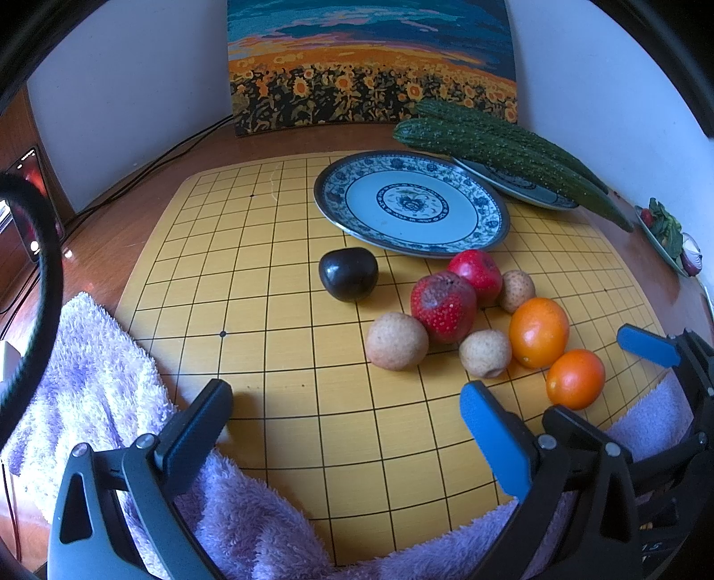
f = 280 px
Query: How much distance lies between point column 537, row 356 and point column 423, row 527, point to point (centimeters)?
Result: 8.9
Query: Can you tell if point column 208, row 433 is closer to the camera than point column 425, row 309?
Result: Yes.
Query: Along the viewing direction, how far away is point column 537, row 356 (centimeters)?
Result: 10.1
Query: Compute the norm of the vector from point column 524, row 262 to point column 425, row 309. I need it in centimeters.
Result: 11.3
